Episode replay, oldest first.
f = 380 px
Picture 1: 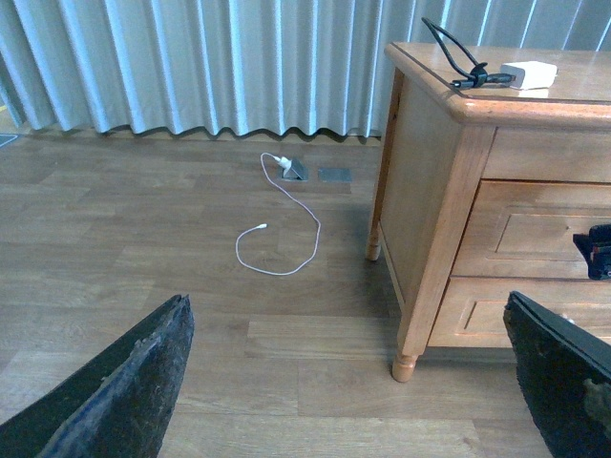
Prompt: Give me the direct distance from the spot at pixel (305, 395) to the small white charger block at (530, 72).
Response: 58.5 centimeters

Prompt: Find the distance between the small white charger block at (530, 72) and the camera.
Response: 40.5 centimeters

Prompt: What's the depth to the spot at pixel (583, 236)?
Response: 47.9 centimeters

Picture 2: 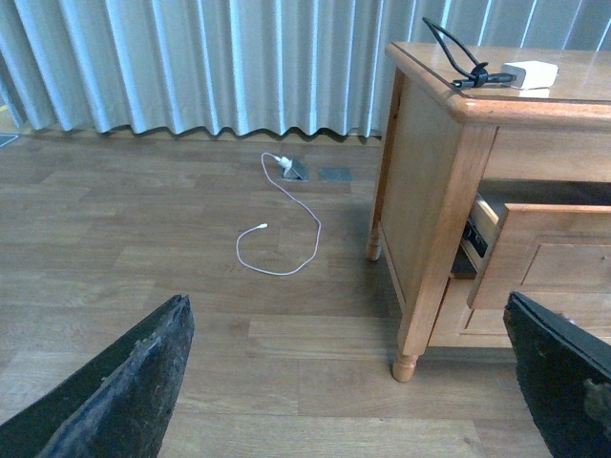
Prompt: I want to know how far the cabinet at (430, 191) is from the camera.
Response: 51.7 centimeters

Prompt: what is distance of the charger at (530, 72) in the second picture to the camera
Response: 40.5 centimeters

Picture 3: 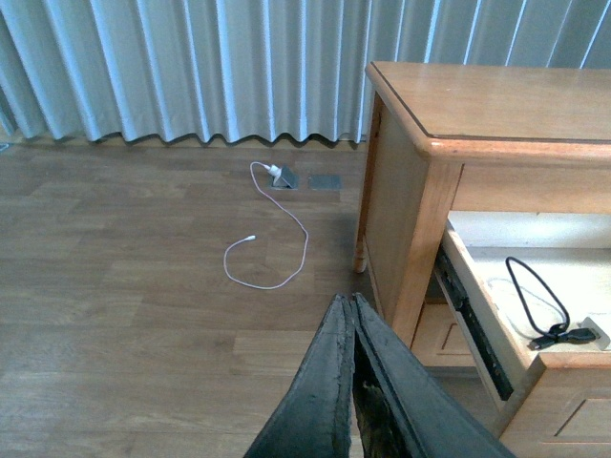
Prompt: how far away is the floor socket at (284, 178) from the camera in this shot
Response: 144.4 centimeters

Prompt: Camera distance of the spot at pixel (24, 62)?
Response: 149.6 centimeters

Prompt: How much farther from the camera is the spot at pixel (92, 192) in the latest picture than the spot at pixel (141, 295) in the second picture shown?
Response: 49.2 centimeters

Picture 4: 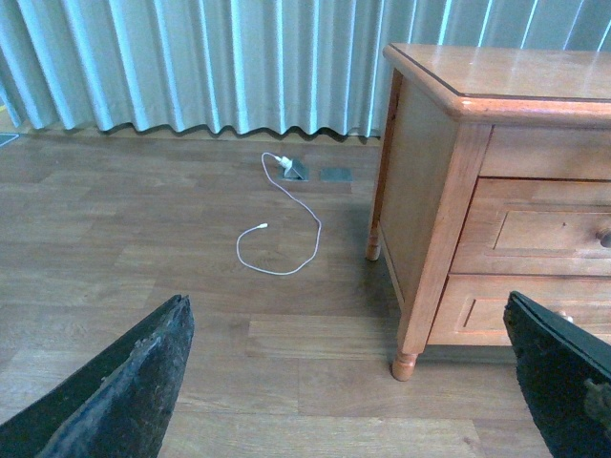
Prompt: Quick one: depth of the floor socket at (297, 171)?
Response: 143.9 centimeters

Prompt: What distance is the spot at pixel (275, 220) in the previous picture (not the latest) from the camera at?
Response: 123.2 centimeters

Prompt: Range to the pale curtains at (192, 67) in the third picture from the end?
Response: 156.7 centimeters

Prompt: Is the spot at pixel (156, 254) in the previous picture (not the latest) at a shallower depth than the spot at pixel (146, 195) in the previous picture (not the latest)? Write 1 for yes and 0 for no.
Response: 1

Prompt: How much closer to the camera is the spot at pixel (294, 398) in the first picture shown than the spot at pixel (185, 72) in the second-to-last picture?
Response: 87.8 centimeters

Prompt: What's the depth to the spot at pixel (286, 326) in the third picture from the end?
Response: 81.3 centimeters

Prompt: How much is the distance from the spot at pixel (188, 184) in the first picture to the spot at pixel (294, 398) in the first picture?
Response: 93.2 centimeters

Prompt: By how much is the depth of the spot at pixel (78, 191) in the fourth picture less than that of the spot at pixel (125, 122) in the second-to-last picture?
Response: 35.3 centimeters

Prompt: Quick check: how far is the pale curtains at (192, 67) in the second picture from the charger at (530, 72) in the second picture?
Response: 145.6 centimeters

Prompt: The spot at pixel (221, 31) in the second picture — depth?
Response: 148.3 centimeters

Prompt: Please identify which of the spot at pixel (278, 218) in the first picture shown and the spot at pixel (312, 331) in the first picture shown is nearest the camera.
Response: the spot at pixel (312, 331) in the first picture shown

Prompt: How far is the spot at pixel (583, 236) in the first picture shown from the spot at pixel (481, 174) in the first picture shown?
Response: 17.1 centimeters

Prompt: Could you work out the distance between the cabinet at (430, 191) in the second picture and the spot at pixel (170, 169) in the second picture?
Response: 120.7 centimeters

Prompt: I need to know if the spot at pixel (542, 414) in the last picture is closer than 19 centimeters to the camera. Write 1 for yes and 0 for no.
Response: 1

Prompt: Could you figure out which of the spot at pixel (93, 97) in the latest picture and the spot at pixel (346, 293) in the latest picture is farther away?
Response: the spot at pixel (93, 97) in the latest picture

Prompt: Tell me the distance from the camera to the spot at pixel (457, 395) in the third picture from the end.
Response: 67.4 centimeters

